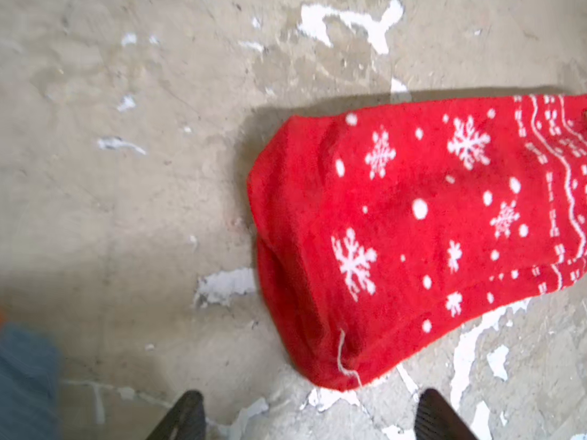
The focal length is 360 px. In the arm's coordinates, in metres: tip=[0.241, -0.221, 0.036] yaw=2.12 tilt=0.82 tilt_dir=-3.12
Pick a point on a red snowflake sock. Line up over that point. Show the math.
Red snowflake sock: at (432, 211)
Where the gripper would land: (276, 389)
Offset right in the image ~ 0.056 m
Offset up in the image ~ 0.059 m
Image right, in the arm's axes = (cos(yaw), sin(yaw)) = (cos(2.12), sin(2.12)) = (-0.522, 0.853)
Image up, in the arm's axes = (-sin(yaw), cos(yaw)) = (-0.853, -0.522)
Move = offset right * image right + offset up * image up = 0.056 * (-0.522, 0.853) + 0.059 * (-0.853, -0.522) = (-0.080, 0.017) m
New position = tip + move = (0.241, -0.221) + (-0.080, 0.017) = (0.161, -0.204) m
Length of the move = sqrt((-0.080)**2 + 0.017**2) = 0.082 m
Lined up before moving (within 0.02 m)? 0.082 >= 0.02, so no
